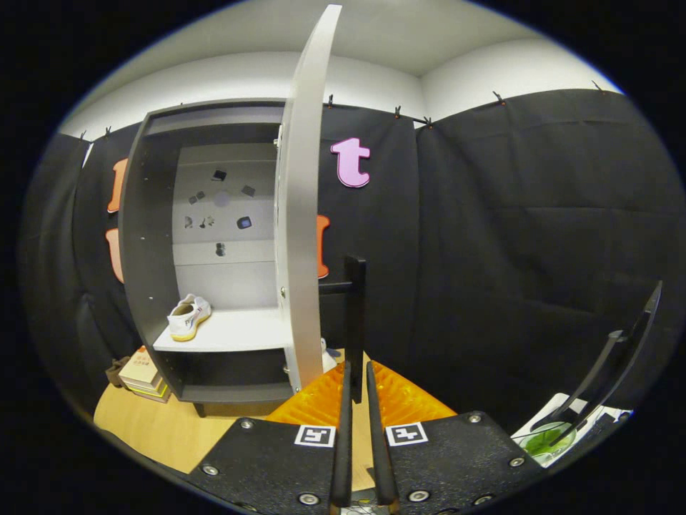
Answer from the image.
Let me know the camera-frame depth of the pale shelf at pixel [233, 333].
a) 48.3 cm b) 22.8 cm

a

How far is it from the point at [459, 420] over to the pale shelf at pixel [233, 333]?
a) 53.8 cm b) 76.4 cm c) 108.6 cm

a

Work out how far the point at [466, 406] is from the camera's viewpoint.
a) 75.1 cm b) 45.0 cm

a

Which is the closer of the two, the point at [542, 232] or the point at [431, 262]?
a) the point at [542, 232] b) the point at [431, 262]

a

